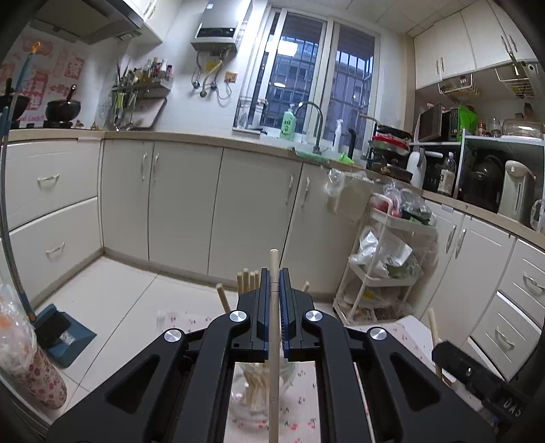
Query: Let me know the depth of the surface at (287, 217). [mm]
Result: ~1026 mm
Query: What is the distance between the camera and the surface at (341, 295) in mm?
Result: ~1046 mm
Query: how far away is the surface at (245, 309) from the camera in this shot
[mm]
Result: ~92 mm
